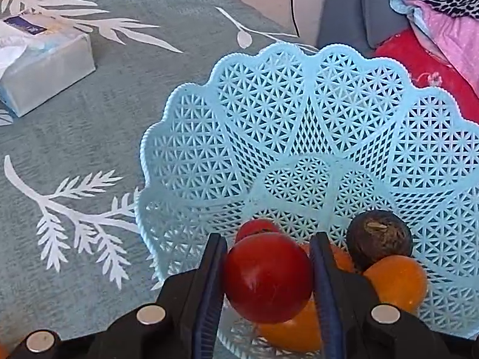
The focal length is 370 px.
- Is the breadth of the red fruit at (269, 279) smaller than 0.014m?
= No
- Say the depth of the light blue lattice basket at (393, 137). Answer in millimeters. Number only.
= 261
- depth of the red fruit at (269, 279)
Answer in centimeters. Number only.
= 10.0
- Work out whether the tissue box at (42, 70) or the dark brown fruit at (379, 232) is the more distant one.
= tissue box
